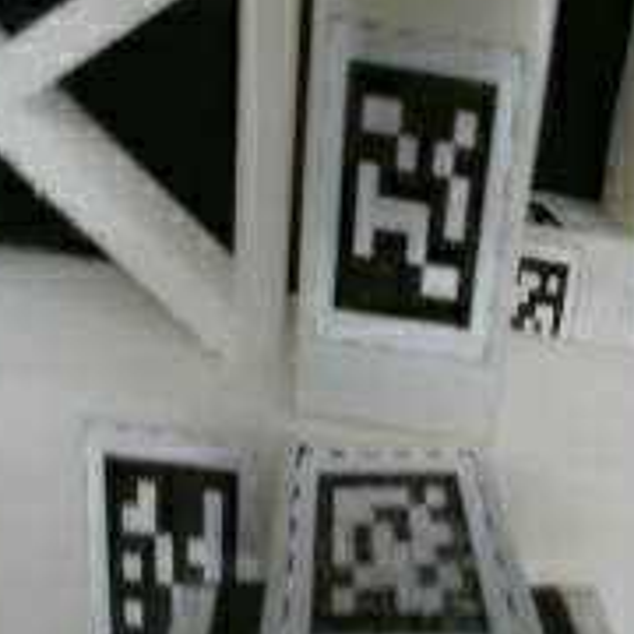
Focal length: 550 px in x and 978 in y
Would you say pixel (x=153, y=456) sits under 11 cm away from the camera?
yes
